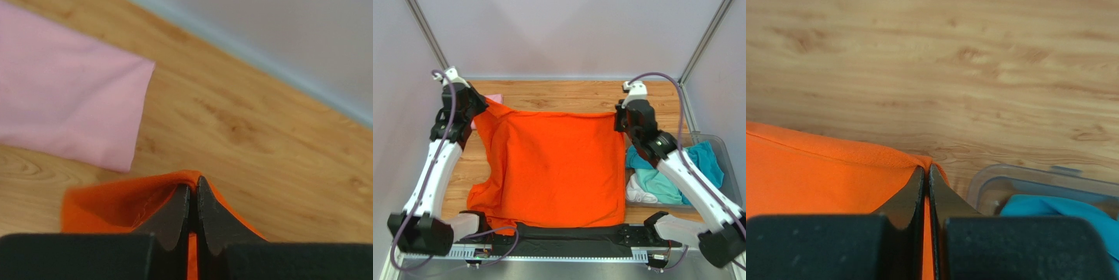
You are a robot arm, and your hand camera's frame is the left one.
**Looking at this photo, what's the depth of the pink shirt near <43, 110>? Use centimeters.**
The z-distance from the camera to the pink shirt near <43, 110> is 37.2 cm.

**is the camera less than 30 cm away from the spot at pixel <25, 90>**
no

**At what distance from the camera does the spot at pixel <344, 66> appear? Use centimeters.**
From where the picture was taken, the spot at pixel <344, 66> is about 54.2 cm away.

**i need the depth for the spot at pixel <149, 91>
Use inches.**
The range from the camera to the spot at pixel <149, 91> is 18.3 in.

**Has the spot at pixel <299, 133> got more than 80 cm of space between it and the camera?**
no

